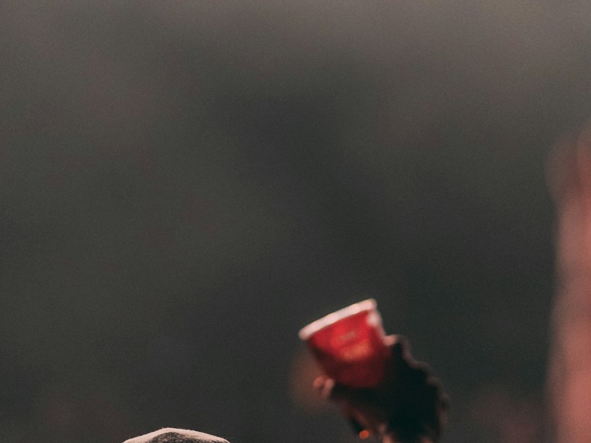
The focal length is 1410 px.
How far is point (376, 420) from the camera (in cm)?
164.5
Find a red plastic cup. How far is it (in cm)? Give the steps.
Location: (349, 344)
Edges: (330, 314), (375, 386)
Span in the image = √((375 - 330)² + (386 - 314)²) = 85 px
Actual span ≈ 10.2 cm
Distance = focal length · actual span / span in the image = 1410 · 10.2 / 85 = 169.2 cm
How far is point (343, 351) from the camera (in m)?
1.69
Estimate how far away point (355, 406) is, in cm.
166.4
